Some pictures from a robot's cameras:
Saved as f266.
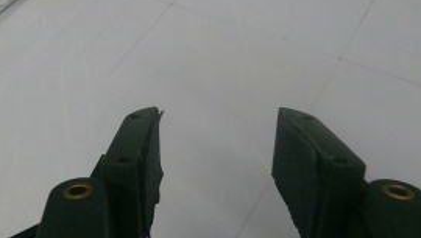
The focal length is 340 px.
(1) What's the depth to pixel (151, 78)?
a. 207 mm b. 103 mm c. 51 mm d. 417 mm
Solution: a.
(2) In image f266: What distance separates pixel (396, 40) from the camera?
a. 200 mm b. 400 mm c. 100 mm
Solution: a.
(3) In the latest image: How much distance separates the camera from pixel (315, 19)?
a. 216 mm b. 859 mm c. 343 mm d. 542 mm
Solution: a.
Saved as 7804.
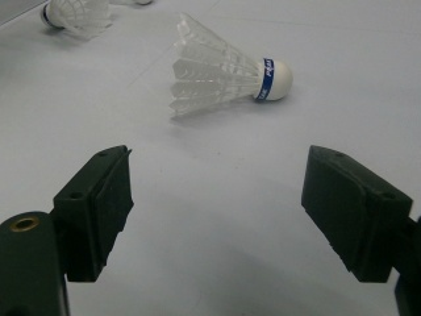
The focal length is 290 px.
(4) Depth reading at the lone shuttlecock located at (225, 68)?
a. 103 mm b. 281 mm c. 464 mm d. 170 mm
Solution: d.
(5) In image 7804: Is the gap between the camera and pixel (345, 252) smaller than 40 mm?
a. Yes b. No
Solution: b.
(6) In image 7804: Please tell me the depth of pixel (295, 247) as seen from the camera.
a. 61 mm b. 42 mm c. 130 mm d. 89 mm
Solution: c.
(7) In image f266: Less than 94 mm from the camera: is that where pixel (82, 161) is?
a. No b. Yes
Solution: a.
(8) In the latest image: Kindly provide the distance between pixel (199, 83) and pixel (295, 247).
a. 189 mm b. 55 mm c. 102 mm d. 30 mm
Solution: c.
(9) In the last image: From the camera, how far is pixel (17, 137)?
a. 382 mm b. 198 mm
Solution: b.
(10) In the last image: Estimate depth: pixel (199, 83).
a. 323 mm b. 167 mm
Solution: b.
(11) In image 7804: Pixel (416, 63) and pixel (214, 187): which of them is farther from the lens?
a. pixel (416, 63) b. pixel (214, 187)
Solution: a.
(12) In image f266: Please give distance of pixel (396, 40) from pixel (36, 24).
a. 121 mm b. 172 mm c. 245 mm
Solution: c.
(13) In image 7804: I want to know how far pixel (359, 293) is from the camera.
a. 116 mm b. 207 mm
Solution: a.
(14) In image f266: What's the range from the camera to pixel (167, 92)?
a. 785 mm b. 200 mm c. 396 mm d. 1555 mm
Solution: b.
